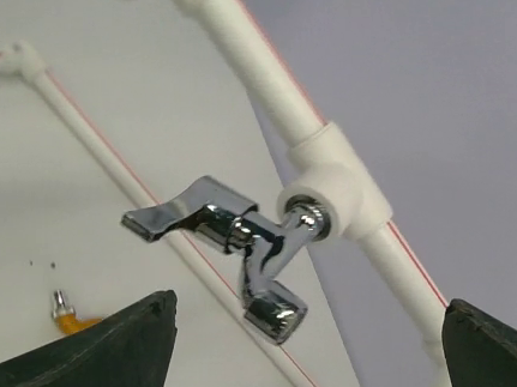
Q1. Suppose the orange-yellow faucet near x=64, y=321 moved straight down the image without any sideways drift. Would it end up in the right half of the frame?
A. yes B. no
A1. B. no

Q2. Comparing closeness to the camera, which of these claims is a mistake: the chrome faucet near x=226, y=219 is nearer or the orange-yellow faucet near x=64, y=321 is nearer?
A. the orange-yellow faucet is nearer B. the chrome faucet is nearer
A2. A. the orange-yellow faucet is nearer

Q3. Suppose the orange-yellow faucet near x=64, y=321 gets flicked horizontally so it leaves the picture as soon as possible. Does it go left or right?
A. left B. right
A3. A. left

